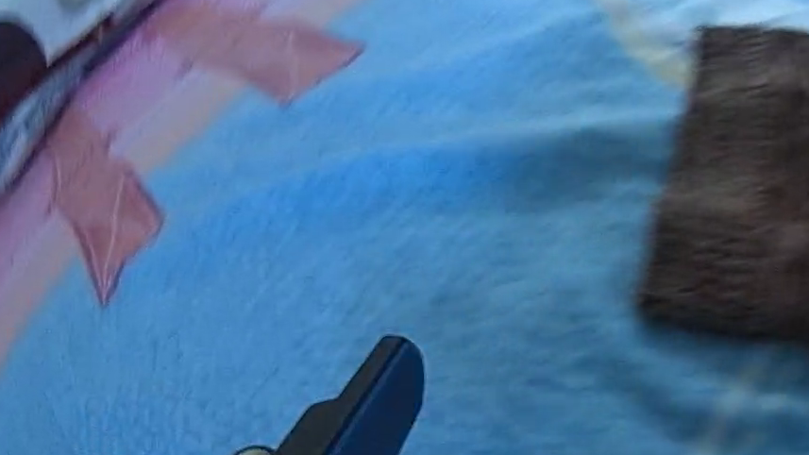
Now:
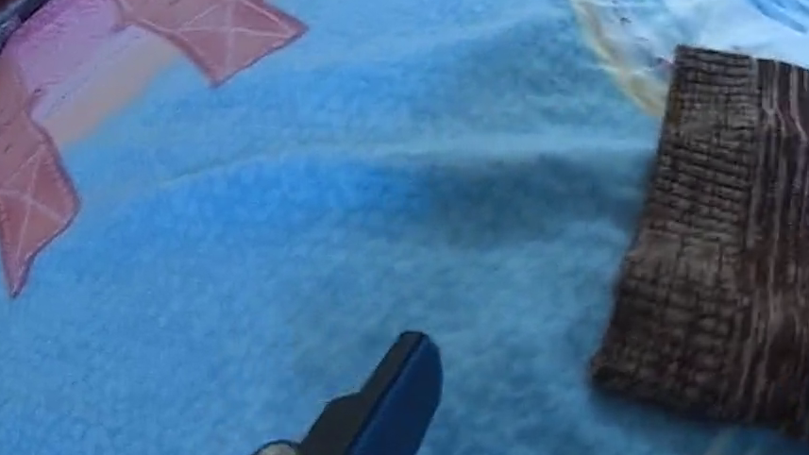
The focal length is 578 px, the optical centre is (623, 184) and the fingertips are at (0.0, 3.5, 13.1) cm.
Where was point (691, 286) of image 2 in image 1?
[722, 222]
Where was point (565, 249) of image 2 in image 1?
[610, 206]
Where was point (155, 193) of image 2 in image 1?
[235, 199]
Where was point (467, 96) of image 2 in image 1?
[514, 89]
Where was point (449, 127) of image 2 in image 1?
[500, 116]
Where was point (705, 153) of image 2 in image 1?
[728, 111]
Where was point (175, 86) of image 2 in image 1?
[246, 110]
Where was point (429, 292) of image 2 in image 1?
[490, 252]
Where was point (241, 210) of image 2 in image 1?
[317, 203]
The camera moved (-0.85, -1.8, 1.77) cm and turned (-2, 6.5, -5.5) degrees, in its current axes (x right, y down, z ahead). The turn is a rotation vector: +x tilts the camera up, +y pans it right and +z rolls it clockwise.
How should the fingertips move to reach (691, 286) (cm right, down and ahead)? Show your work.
In image 1: (722, 222)
Lens distortion: small
Corrected for the turn = (722, 222) rotated by (2, -6.5, 5.5) degrees = (652, 207)
Disparity in y = 207 − 286 = -79 px
Pixels from centre = 207 − 184 = 23 px
Depth = (focal length × move down − pixels from centre × move ahead) ÷ disparity = (578 × (-1.8) − 23 × 1.77) ÷ (-79) = (-1040.4 − 40.71) ÷ (-79) = -1081.11 ÷ (-79) = 13.7 cm
Right of the camera = (x − centre x) × depth ÷ focal length = (691 − 623) × 13.7 ÷ 578 = 1.6 cm
Down from the camera = (y − centre y) × depth ÷ focal length = (286 − 184) × 13.7 ÷ 578 = 2.4 cm
From the fingertips = (right, down, depth) − fingertips = (1.6, 2.4, 13.7) − (0.0, 3.5, 13.1) = (1.6, -1.1, 0.6) cm
If I closed now, would that point be between the fingertips? maybe
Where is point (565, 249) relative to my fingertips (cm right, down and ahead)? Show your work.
In image 1: (610, 206)
Lens distortion: small
Corrected for the turn = (610, 206) rotated by (2, -6.5, 5.5) degrees = (543, 181)
Disparity in y = 181 − 249 = -68 px
Pixels from centre = 181 − 184 = -3 px
Depth = (focal length × move down − pixels from centre × move ahead) ÷ disparity = (578 × (-1.8) − (-3) × 1.77) ÷ (-68) = (-1040.4 − (-5.31)) ÷ (-68) = -1035.09 ÷ (-68) = 15.2 cm
Right of the camera = (x − centre x) × depth ÷ focal length = (565 − 623) × 15.2 ÷ 578 = -1.5 cm
Down from the camera = (y − centre y) × depth ÷ focal length = (249 − 184) × 15.2 ÷ 578 = 1.7 cm
From the fingertips = (right, down, depth) − fingertips = (-1.5, 1.7, 15.2) − (0.0, 3.5, 13.1) = (-1.5, -1.8, 2.1) cm
If I closed now, would that point be between the fingertips? no
